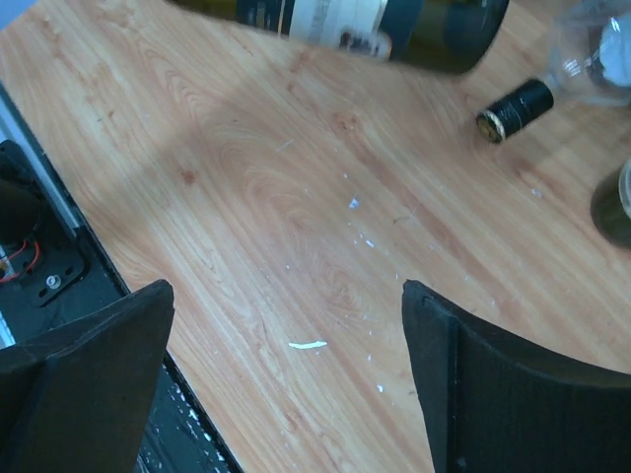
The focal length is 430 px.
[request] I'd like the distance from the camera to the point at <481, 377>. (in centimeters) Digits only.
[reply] 8.4
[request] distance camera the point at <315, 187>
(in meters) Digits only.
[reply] 0.411
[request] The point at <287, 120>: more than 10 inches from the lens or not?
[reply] yes
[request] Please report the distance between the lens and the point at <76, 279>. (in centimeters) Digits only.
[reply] 42.5
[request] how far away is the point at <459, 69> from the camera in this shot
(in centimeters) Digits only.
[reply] 27.1
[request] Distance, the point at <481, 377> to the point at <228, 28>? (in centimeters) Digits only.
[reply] 48.5
